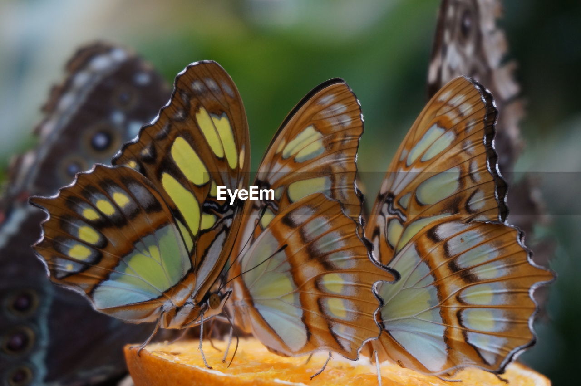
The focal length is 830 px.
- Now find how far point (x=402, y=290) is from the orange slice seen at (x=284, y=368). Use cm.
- 2.5 centimetres
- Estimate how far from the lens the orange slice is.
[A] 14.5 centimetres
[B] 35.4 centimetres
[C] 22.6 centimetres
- [A]
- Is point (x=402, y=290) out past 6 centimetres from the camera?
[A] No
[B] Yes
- [B]
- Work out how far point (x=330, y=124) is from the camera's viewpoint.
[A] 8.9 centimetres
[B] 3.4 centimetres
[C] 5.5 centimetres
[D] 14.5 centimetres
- [D]
